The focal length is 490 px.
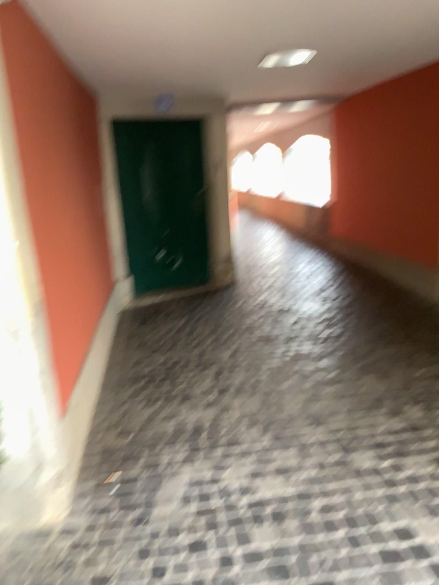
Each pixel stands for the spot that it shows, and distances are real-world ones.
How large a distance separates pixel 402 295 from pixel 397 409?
2.33 m

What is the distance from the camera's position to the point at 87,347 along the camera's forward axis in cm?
321

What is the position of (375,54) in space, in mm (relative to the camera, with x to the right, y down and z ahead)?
(1146, -1751, 3631)

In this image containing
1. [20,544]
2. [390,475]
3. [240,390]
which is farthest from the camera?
[240,390]

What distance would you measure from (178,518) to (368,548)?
0.76 meters

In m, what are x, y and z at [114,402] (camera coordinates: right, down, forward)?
(-0.67, 0.71, 3.10)

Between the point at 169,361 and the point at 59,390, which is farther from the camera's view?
the point at 169,361

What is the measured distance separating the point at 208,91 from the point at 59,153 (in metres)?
2.11

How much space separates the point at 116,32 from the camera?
8.81 ft

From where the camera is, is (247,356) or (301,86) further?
(301,86)

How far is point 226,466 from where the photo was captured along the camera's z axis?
238 cm

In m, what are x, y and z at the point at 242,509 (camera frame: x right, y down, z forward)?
(0.09, 0.93, 2.09)

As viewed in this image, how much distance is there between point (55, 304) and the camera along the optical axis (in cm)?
237

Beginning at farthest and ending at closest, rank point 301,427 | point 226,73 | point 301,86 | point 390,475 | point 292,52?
point 301,86 → point 226,73 → point 292,52 → point 301,427 → point 390,475

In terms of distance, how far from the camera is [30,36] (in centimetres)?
230

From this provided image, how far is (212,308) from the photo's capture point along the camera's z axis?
16.0 ft

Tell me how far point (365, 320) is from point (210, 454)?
89.9 inches

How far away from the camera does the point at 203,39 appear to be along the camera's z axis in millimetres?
2947

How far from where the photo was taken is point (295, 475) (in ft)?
7.50

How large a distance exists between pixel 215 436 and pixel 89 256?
1.78 meters

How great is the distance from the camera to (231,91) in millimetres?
4625

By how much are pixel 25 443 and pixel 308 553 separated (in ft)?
3.89

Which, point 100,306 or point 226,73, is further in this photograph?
point 100,306
